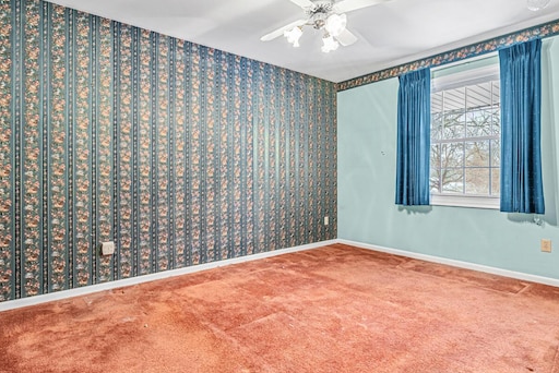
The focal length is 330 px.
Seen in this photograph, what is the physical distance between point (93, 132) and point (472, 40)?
12.6 ft

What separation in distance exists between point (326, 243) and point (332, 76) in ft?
7.90

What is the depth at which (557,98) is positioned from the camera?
121 inches

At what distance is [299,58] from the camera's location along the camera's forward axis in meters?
3.93

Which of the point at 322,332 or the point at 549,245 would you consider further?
the point at 549,245

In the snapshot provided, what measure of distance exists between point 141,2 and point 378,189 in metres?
3.50

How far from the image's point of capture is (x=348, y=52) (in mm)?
3749

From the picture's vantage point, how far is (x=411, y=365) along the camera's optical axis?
1.82 m

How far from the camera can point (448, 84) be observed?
3.89 metres

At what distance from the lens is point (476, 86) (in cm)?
372

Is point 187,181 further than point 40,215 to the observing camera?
Yes

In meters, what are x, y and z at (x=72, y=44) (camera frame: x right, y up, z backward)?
(-1.76, 1.21, -2.70)

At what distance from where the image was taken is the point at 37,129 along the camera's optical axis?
2.56m

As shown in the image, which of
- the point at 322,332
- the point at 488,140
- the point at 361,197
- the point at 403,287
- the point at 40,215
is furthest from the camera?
the point at 361,197

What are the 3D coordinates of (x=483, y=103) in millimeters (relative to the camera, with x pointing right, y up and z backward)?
(2210, 914, -3679)

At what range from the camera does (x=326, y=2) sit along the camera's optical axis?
7.42ft

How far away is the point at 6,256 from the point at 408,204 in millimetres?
4017

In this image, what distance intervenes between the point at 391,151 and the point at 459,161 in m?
0.80

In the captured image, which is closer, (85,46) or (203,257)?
(85,46)

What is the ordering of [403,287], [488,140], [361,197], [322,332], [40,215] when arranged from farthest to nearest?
[361,197]
[488,140]
[403,287]
[40,215]
[322,332]

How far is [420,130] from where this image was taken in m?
3.99

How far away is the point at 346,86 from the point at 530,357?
12.7 feet

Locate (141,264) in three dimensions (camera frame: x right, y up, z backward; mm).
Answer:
(-1316, -738, -3144)
